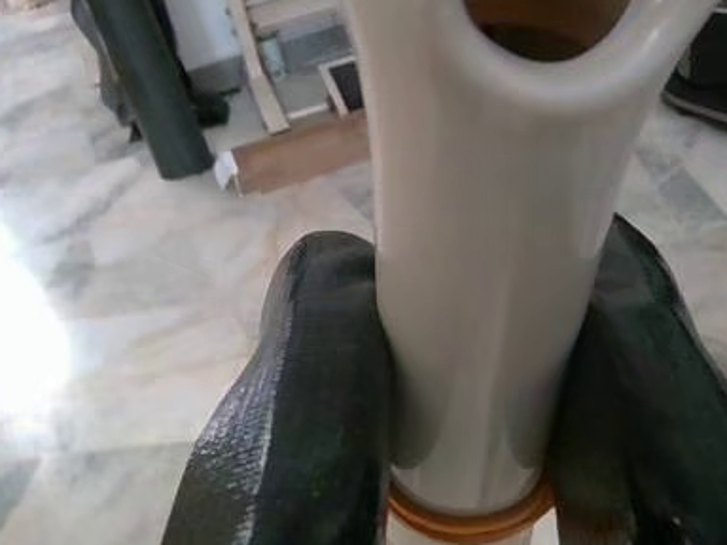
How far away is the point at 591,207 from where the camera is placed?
0.063 meters

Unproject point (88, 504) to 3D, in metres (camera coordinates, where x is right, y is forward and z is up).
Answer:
(-0.379, 1.109, -0.319)

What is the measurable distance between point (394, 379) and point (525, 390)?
13 millimetres

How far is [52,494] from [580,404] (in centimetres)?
119.2

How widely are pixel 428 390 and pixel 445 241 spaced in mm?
20

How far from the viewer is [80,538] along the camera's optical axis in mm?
1066

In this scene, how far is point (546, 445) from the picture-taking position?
0.283 ft

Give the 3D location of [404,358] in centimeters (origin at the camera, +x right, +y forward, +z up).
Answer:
(0.4, 7.6, -0.8)

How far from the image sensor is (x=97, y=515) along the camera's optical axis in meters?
1.091

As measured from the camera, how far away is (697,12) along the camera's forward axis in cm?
6.4

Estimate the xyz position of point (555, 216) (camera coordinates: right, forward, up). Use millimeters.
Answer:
(16, 62, 5)

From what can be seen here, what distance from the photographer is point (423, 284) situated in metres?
0.068

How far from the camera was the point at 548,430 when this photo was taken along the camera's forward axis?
0.084 meters

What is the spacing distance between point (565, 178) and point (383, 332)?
2.5 cm

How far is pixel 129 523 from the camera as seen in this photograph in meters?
1.068

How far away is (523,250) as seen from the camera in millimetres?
63
